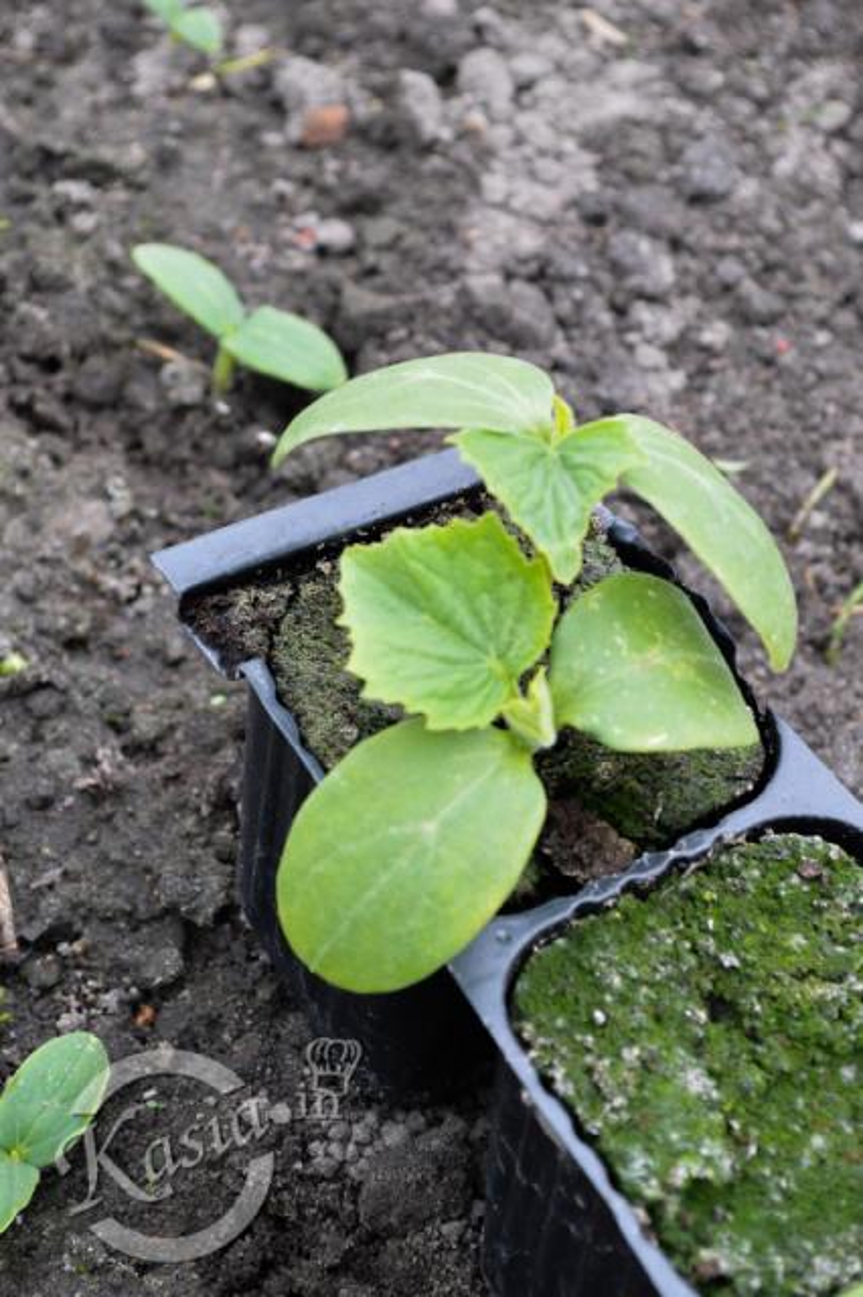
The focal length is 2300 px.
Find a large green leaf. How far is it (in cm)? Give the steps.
Position in the image: (430, 400)
Endpoints: (288, 426), (552, 386)
Size in the image = √((552 − 288)² + (426 − 386)²) = 267 px
Real size ≈ 3.9 cm
Depth = focal length × real size / size in the image = 2300 × 3.9 / 267 = 33.6 cm
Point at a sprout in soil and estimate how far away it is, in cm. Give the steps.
Position in the image: (507, 657)
Endpoints: (343, 985), (622, 414)
Size in the image = √((622 − 343)² + (985 − 414)²) = 636 px
Real size ≈ 9.0 cm
Depth = focal length × real size / size in the image = 2300 × 9.0 / 636 = 32.5 cm
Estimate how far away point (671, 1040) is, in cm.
32.6
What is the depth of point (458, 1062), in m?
0.38
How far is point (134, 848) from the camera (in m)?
0.41
